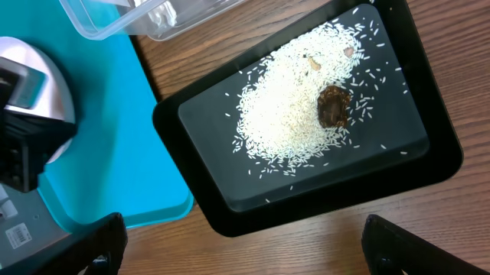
**Would you need to slide right to line up with the black tray at column 370, row 173?**
Yep

**Relative to my fingertips, how far to the side is the brown scrap at column 334, row 98? Roughly is fine. Spell it out.**
Right: nine centimetres

**How far to go forward till I'm level with the black tray at column 370, row 173? Roughly is fine. Spell it out.**
Sixteen centimetres

